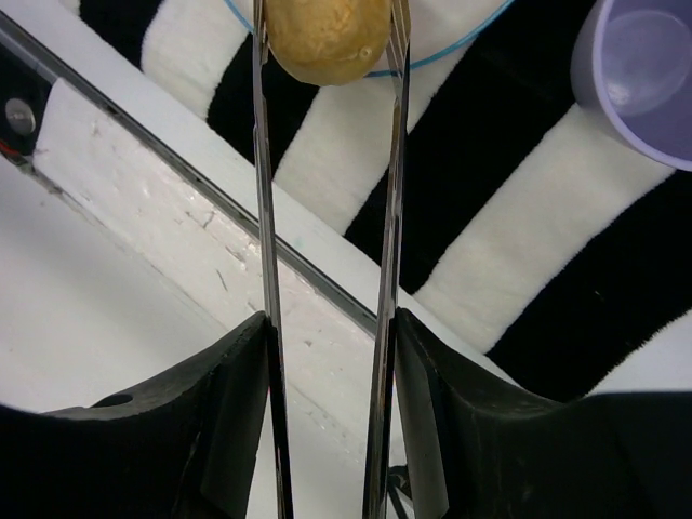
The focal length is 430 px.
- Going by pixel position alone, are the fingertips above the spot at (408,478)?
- yep
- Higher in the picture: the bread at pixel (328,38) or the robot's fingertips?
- the bread at pixel (328,38)
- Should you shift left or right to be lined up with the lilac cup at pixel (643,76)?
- right
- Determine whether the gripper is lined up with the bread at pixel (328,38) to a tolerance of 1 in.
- nope
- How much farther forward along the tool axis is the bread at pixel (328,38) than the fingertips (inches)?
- about 3.4 in
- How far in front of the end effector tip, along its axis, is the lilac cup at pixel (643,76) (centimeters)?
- about 11.7 cm
